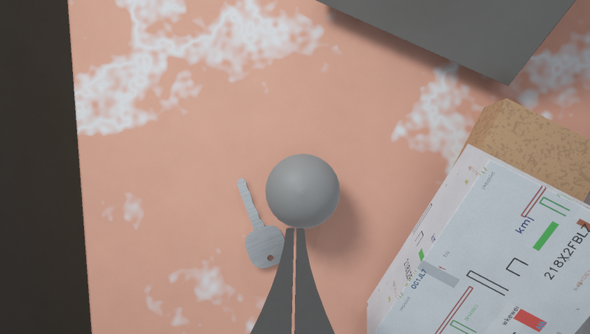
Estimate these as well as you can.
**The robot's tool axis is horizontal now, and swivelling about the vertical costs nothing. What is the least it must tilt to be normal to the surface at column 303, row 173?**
63°

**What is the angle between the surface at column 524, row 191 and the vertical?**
73°

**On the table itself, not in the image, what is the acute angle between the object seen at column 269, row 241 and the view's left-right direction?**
69°

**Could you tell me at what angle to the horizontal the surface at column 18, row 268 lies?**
90°

